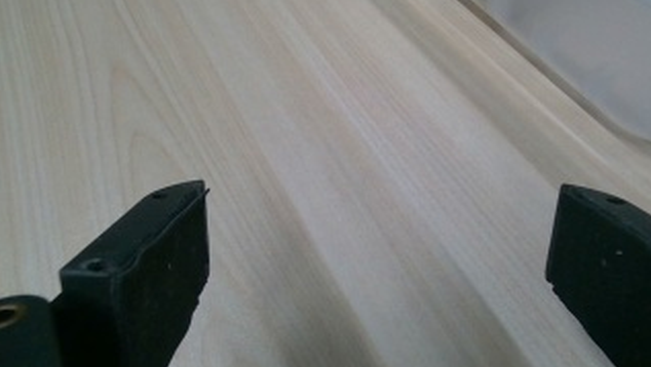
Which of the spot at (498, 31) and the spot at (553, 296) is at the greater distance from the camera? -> The spot at (498, 31)
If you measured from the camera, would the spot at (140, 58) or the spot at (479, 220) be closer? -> The spot at (479, 220)
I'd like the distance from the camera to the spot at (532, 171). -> Approx. 14.4 cm
